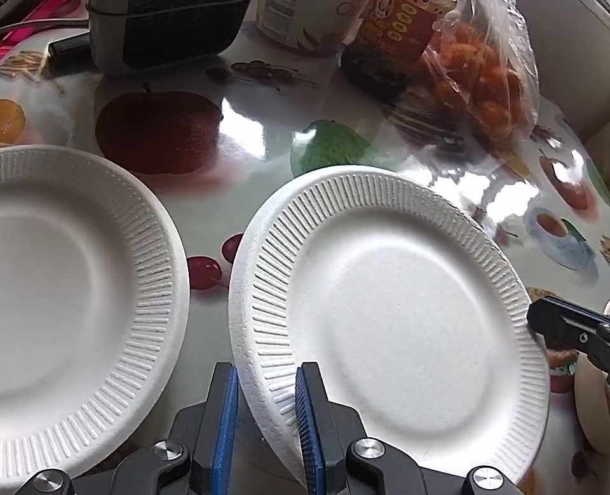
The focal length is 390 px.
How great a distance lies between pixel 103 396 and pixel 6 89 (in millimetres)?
229

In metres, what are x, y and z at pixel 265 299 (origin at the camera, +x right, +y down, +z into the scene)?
(-0.014, 0.018, 0.136)

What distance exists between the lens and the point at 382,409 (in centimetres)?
14.4

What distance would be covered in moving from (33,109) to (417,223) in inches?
9.64

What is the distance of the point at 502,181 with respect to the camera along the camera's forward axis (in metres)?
0.331

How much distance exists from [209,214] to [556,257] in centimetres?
30.0

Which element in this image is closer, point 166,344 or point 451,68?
point 166,344

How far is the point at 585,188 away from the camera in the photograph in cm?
40.8

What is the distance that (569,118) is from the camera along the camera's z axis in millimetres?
621

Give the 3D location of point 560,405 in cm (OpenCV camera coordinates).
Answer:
(18.5, 10.6, 21.8)

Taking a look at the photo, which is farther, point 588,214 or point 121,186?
point 588,214

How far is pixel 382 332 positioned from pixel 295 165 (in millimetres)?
124

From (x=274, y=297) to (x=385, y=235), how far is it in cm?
7.6

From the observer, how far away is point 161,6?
19.2 cm

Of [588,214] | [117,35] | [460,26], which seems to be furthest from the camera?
[588,214]

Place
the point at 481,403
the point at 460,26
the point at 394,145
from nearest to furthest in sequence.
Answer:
the point at 481,403 < the point at 394,145 < the point at 460,26

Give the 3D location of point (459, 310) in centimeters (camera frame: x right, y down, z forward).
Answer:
(7.9, 3.0, 18.6)

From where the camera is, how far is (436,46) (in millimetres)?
339

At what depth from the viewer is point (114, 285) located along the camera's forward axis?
0.159m

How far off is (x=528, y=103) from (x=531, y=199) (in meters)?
0.103

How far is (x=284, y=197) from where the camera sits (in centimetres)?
15.6

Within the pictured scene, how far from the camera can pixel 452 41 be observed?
12.92 inches

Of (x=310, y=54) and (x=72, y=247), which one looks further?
(x=310, y=54)
